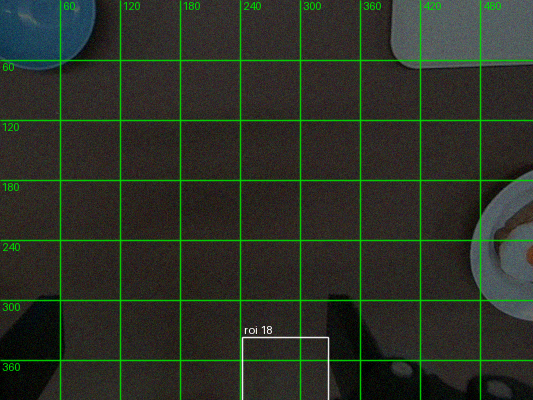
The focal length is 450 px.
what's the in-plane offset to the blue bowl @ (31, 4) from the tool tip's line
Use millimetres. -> left by 209, then up by 180
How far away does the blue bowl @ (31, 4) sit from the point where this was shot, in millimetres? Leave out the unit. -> 501
